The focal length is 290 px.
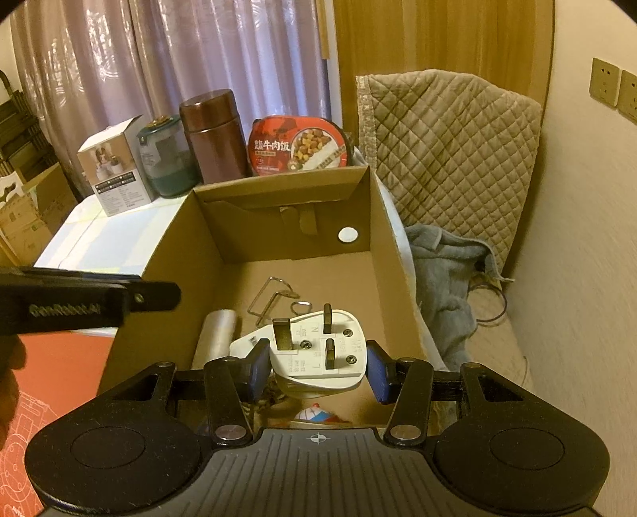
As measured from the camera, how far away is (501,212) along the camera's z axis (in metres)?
0.609

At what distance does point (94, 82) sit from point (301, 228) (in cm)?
169.6

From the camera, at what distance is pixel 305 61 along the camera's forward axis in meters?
1.119

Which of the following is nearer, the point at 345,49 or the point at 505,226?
the point at 345,49

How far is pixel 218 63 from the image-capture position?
1.088m

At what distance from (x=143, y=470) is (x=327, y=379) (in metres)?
0.094

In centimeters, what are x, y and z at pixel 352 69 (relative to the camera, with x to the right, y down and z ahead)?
(7.1, -40.5, 48.3)

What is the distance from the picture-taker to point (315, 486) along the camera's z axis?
43mm

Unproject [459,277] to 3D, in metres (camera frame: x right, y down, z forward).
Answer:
(0.355, 0.006, 0.684)

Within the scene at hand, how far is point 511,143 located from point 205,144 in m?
0.631

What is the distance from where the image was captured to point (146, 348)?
0.737 feet

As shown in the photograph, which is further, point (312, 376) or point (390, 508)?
point (312, 376)

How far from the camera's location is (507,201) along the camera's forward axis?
1.923 feet

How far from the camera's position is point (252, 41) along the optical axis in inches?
39.58

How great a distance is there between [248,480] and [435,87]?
62.4 centimetres

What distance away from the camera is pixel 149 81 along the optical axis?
1.052m

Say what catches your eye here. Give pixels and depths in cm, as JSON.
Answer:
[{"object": "three-pin plug", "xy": [313, 349], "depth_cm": 13.5}]

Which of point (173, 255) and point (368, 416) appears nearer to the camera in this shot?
point (368, 416)
